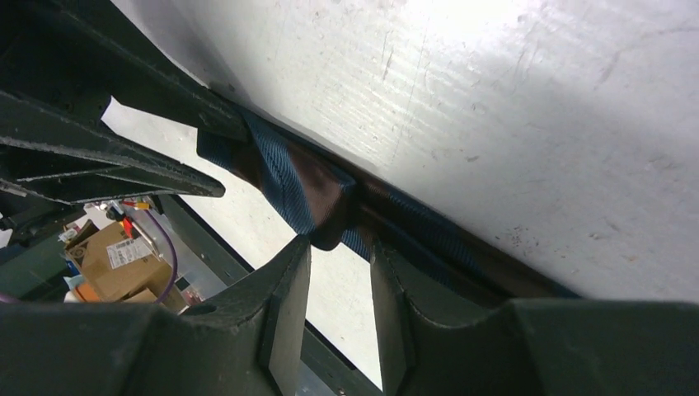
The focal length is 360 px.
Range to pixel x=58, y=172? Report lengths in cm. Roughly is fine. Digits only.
15

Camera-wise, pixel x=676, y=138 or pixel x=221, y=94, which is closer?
pixel x=676, y=138

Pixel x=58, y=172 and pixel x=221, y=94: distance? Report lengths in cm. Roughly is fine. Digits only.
8

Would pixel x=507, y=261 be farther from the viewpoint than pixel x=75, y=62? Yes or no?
No.

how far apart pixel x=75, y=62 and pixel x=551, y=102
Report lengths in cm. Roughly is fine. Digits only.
18

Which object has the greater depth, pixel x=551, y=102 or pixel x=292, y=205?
pixel x=292, y=205

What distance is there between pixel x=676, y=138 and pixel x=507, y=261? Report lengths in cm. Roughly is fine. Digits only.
6

